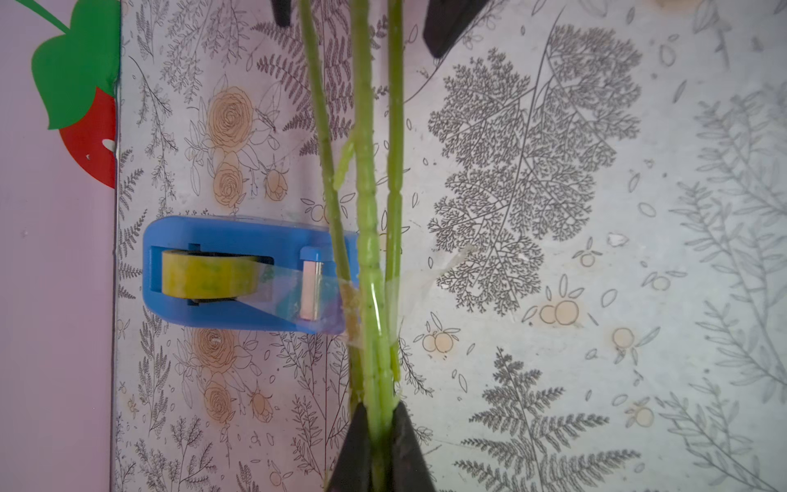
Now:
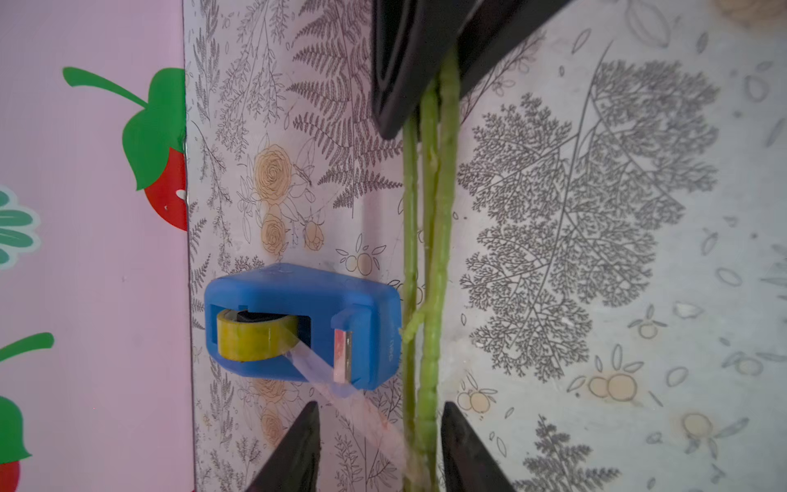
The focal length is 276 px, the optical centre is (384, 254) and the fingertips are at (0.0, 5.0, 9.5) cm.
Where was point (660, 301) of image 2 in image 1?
[597, 233]
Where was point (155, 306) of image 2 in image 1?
[69, 271]
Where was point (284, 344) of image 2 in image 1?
[237, 285]
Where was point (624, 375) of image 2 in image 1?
[569, 301]
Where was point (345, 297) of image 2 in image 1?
[312, 238]
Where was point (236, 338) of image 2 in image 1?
[186, 271]
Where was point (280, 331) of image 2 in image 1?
[234, 271]
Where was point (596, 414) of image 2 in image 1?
[546, 339]
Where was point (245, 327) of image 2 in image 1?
[198, 260]
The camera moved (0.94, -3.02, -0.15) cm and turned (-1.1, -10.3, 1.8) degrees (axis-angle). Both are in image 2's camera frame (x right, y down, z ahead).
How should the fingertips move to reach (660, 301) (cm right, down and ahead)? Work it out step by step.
In image 1: (597, 233)
Lens distortion: small
With the camera's turn undone = (597, 233) rotated by (1.1, 10.3, -1.8) degrees = (690, 215)
Disparity in y = 215 − 301 = -86 px
Pixels from centre = 215 − 254 = -39 px
Depth = (focal length × move down − pixels from centre × move ahead) / disparity = (276 × (-3.02) − (-39) × (-0.15)) / (-86) = (-833.52 − 5.85) / (-86) = -839.37 / (-86) = 9.8 cm
Right of the camera ≈ 9.8 cm
Down from the camera ≈ 1.5 cm
From the fingertips = (right, down, depth) − fingertips = (9.8, 1.5, 9.8) − (0.0, 5.0, 9.5) = (9.8, -3.5, 0.3) cm
If I closed now, would that point be between the fingertips? no
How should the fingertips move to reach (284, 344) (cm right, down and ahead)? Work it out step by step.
In image 1: (237, 285)
Lens distortion: small
With the camera's turn undone = (237, 285) rotated by (1.1, 10.3, -1.8) degrees = (297, 281)
Disparity in y = 281 − 344 = -63 px
Pixels from centre = 281 − 254 = 27 px
Depth = (focal length × move down − pixels from centre × move ahead) / disparity = (276 × (-3.02) − 27 × (-0.15)) / (-63) = (-833.52 − (-4.05)) / (-63) = -829.47 / (-63) = 13.2 cm
Right of the camera ≈ -4.8 cm
Down from the camera ≈ 4.0 cm
From the fingertips = (right, down, depth) − fingertips = (-4.8, 4.0, 13.2) − (0.0, 5.0, 9.5) = (-4.8, -1.0, 3.7) cm
If I closed now, would that point be between the fingertips? no
